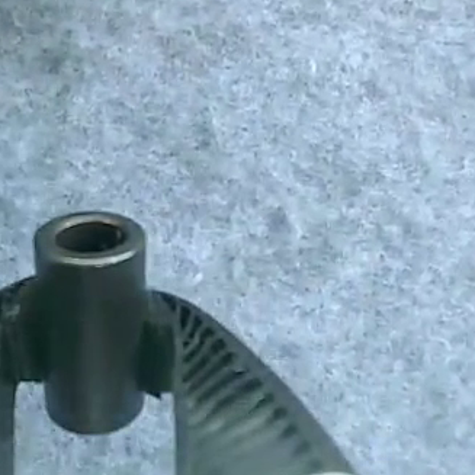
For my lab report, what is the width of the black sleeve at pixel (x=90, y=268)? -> I'd put it at 20mm.
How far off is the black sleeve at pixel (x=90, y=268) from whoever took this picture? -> The camera is 102mm from the black sleeve at pixel (x=90, y=268).
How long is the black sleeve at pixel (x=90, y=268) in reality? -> around 39mm
